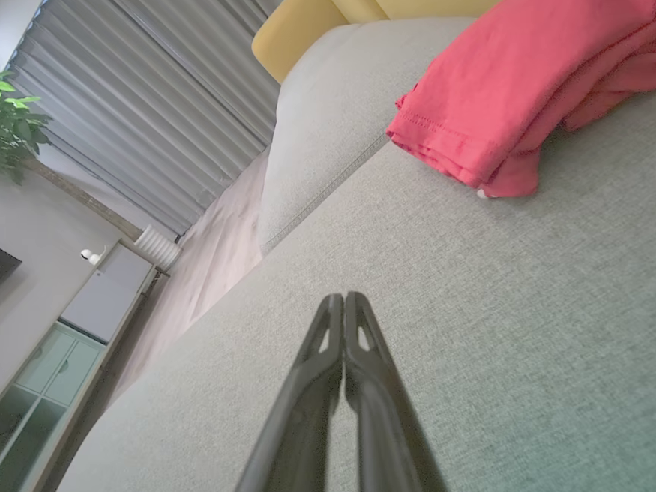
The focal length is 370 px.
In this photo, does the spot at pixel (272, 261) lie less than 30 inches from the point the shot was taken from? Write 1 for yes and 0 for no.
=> 1
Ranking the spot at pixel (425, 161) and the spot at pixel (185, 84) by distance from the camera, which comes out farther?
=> The spot at pixel (185, 84)
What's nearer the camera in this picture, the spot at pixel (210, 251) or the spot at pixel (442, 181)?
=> The spot at pixel (442, 181)
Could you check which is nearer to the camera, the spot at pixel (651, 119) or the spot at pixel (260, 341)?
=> The spot at pixel (651, 119)
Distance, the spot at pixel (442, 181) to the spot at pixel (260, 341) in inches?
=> Roughly 7.6 inches
